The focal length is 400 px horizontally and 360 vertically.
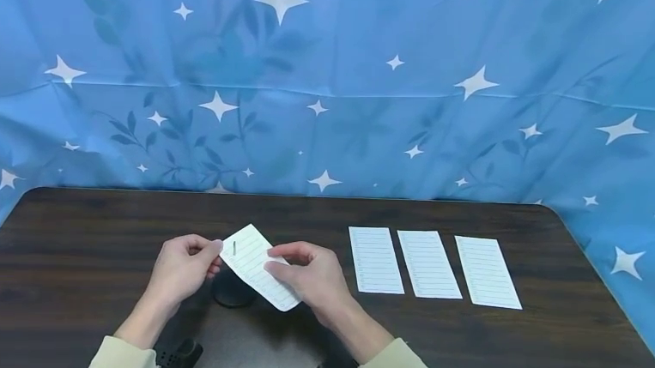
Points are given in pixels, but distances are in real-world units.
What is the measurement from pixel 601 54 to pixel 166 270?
0.63m

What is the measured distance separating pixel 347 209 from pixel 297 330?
287mm

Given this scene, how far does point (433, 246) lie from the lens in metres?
0.72

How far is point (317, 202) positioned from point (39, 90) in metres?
0.53

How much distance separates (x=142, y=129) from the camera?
25.66 inches

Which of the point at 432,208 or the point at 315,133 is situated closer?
the point at 315,133

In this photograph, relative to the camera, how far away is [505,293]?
0.67m

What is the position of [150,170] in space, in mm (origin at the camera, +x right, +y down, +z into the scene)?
(-343, -30, 742)

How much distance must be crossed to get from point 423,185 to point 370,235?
0.15 metres

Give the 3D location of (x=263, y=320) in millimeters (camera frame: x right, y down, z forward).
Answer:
(-93, 221, 582)

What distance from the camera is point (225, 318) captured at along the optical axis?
57.6 centimetres

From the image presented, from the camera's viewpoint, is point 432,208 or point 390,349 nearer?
point 390,349

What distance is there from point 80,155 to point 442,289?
0.66 m

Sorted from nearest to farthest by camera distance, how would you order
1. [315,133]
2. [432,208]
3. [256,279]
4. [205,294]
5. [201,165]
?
[256,279] < [205,294] < [315,133] < [201,165] < [432,208]

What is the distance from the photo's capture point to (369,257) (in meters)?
0.69

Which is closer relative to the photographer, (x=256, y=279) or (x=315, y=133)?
(x=256, y=279)

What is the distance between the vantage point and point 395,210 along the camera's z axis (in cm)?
79.2

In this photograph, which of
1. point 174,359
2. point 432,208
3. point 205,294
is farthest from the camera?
point 432,208

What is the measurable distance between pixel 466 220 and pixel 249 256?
1.405 feet

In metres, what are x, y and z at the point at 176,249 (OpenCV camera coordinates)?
(-0.189, 0.092, 0.486)

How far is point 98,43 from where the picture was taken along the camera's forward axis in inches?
20.60

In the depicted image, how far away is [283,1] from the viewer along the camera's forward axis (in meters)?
0.50

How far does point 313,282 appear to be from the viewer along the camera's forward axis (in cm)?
50.2
